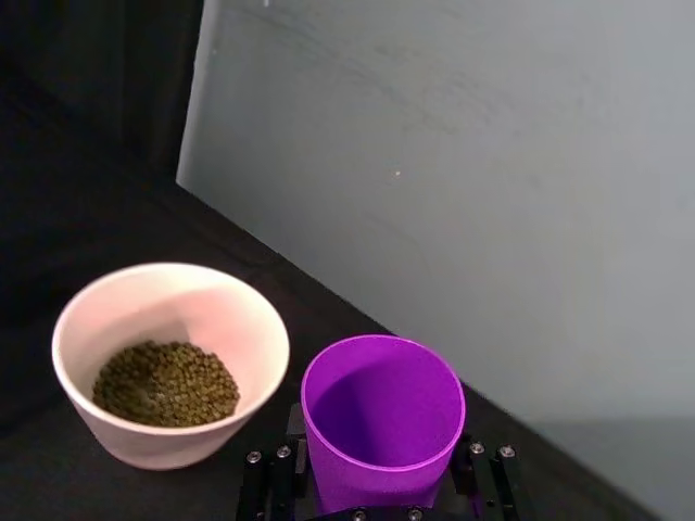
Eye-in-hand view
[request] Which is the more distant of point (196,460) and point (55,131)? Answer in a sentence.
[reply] Between point (55,131) and point (196,460), the one that lies farther from the camera is point (55,131).
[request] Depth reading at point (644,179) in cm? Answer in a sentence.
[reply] Point (644,179) is at a depth of 55.7 cm.
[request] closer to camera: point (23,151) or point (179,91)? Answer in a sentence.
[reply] Checking point (23,151) against point (179,91), the one with less depth is point (23,151).
